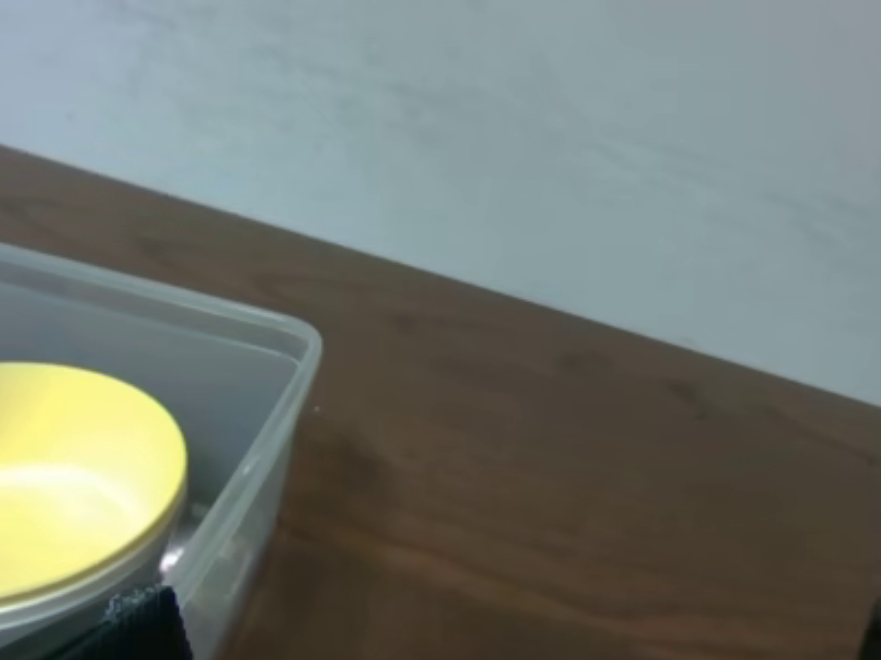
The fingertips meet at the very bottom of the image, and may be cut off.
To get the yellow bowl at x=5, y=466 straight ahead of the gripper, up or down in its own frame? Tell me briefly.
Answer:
The gripper should go down.
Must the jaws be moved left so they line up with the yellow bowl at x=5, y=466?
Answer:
yes
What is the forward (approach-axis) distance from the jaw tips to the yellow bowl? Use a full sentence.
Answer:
The approach depth from the fingertips to the yellow bowl is about 164 mm.
